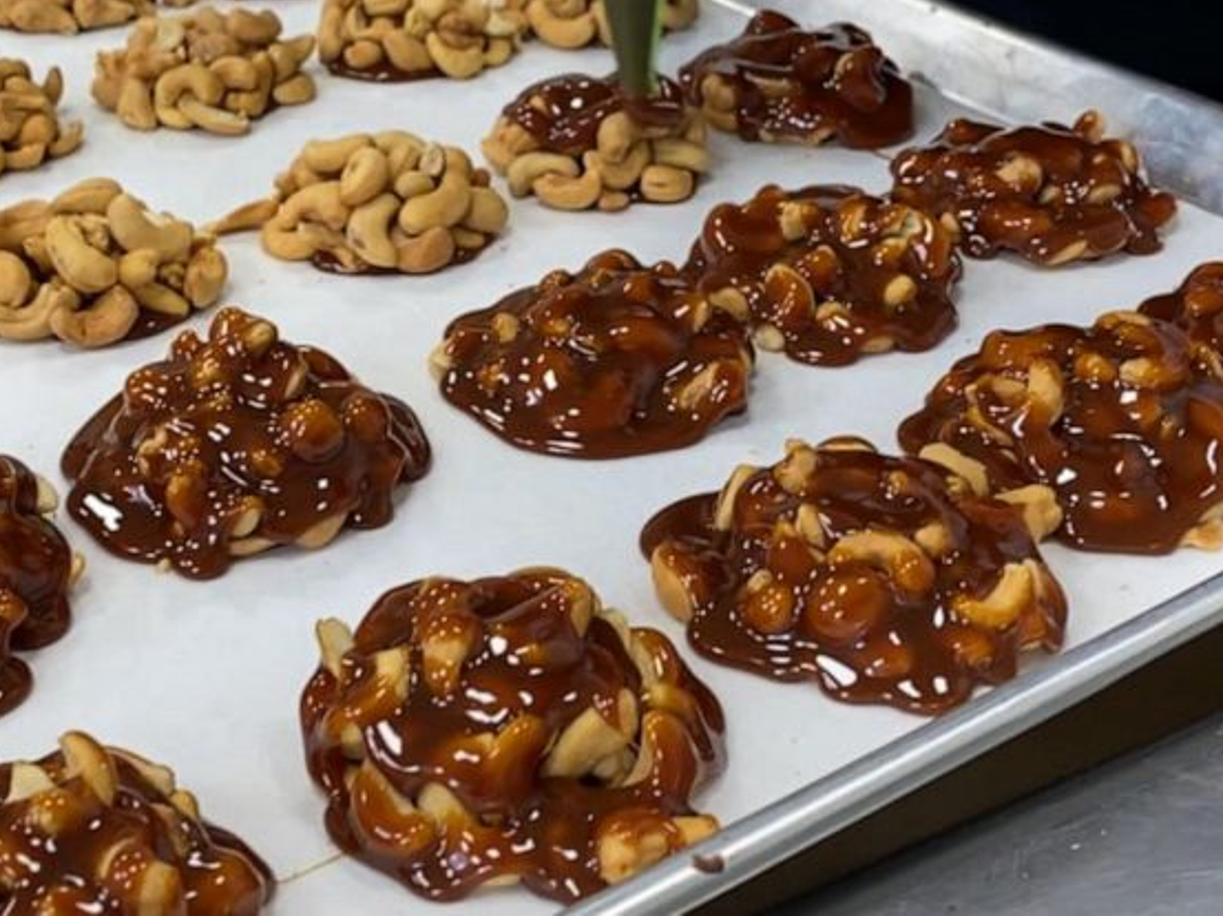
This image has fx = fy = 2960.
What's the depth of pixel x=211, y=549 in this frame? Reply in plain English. It's 620 mm away.
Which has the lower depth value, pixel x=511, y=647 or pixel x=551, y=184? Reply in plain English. It looks like pixel x=511, y=647 is nearer.
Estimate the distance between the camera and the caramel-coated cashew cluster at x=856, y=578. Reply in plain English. About 589 mm.
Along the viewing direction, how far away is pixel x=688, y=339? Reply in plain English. 676 mm from the camera.
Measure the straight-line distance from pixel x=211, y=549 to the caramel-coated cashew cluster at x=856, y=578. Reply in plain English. That's roughly 135 mm.
